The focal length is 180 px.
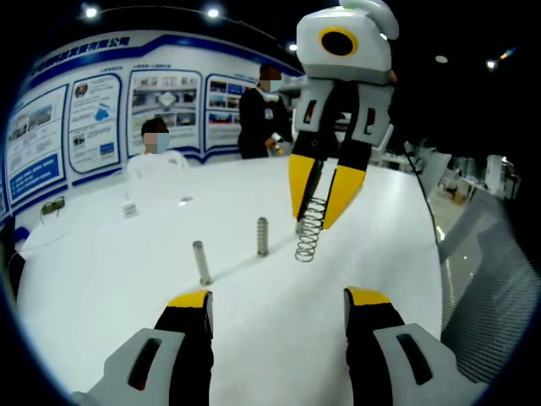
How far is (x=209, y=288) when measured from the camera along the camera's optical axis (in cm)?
18.6

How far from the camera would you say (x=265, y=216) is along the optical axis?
1.251 ft

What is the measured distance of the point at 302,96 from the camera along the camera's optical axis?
0.442 ft

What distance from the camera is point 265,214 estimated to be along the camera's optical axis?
1.275 ft

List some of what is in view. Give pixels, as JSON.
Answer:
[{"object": "hanging spring", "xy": [309, 227]}]

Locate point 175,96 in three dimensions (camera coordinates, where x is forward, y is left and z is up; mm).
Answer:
(1576, 1168, 1301)

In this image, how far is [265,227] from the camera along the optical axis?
240mm

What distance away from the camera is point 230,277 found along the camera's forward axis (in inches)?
8.21

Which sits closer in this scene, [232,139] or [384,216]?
[384,216]

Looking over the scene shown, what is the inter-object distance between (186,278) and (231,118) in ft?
8.298

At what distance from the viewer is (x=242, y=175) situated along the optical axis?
29.88 inches

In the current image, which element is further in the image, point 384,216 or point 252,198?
point 252,198

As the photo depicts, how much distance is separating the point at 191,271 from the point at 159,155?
1.253 metres

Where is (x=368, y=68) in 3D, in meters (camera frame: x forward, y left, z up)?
(0.089, -0.070, 0.103)

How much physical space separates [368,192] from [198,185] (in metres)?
0.621

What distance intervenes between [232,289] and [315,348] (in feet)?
0.375

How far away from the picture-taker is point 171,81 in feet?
4.749

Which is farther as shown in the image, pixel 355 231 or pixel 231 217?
pixel 231 217
